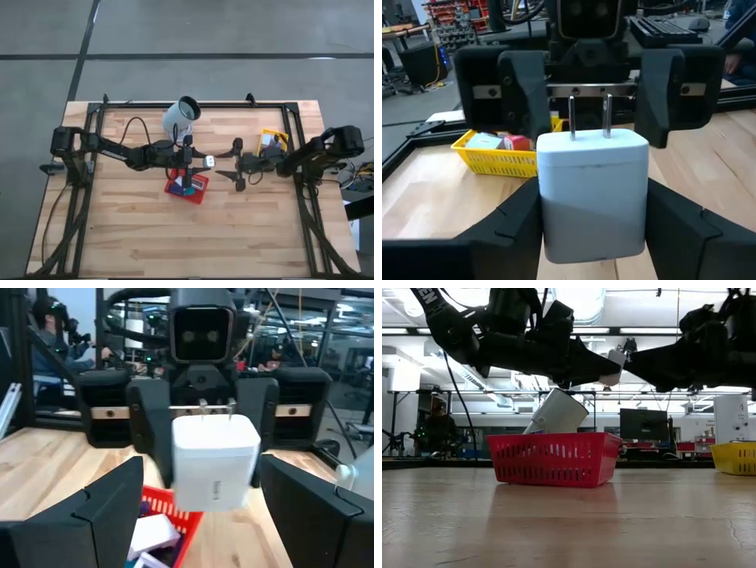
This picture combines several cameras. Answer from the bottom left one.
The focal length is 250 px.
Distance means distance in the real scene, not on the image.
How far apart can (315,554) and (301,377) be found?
0.465 ft

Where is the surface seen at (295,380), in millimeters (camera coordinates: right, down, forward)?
(78, -35, 184)

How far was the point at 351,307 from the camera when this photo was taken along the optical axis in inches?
154.98

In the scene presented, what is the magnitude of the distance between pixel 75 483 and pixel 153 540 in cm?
21.5

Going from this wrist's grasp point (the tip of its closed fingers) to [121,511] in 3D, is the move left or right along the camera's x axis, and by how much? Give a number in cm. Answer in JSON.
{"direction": "left", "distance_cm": 2.9}

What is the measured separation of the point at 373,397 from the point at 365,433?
55.3 cm

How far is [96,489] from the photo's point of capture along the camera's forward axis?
7.4 cm

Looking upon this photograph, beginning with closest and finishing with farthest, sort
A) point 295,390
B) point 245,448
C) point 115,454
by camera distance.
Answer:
point 245,448, point 295,390, point 115,454

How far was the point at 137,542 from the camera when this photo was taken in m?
0.24

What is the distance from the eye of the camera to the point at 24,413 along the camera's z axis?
1.948ft

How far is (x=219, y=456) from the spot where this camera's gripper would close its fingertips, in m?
0.008

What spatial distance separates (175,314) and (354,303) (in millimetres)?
4934

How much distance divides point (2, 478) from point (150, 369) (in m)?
1.47

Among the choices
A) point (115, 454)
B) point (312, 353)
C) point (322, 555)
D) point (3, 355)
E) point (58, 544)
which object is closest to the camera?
point (58, 544)

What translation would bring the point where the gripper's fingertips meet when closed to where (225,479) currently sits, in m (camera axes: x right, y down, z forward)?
(0.009, 0.007, 0.011)

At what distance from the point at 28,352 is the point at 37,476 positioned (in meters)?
0.32

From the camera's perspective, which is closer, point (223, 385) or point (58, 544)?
point (58, 544)

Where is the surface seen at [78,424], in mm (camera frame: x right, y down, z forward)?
(-267, -9, 622)

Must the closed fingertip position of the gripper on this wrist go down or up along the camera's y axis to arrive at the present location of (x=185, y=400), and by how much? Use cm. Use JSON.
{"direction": "up", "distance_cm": 3.9}

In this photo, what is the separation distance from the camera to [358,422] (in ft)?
11.97

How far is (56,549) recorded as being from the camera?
45 millimetres

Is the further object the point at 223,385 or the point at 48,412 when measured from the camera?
the point at 48,412

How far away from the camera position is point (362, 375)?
3819 millimetres

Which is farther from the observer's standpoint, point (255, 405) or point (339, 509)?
point (255, 405)

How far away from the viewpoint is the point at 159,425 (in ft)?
0.50

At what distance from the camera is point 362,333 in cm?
390.5

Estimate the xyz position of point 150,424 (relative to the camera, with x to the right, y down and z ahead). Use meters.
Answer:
(-0.022, -0.002, 0.153)
